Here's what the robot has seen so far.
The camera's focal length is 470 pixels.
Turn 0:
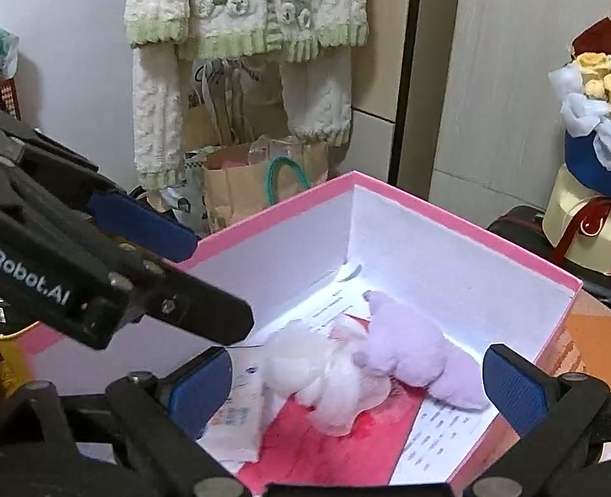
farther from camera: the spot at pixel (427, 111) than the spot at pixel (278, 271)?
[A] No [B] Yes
B
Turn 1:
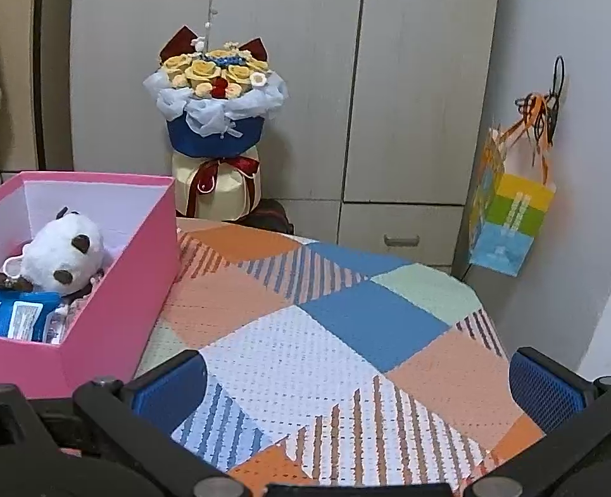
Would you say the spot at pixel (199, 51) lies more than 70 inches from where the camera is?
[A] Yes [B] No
B
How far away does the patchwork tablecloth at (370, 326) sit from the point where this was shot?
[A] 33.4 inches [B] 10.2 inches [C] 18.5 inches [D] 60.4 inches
C
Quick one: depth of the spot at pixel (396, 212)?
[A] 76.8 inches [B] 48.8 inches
B
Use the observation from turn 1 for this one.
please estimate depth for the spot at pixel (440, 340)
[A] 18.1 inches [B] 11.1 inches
A
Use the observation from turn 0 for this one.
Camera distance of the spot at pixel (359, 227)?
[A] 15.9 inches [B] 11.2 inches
A
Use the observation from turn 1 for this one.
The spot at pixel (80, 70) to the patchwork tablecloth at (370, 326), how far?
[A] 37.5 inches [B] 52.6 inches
A
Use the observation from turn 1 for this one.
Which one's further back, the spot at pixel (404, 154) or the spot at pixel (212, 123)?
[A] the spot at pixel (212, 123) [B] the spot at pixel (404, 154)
B
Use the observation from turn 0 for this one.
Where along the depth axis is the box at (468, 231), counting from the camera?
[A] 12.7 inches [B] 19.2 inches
A
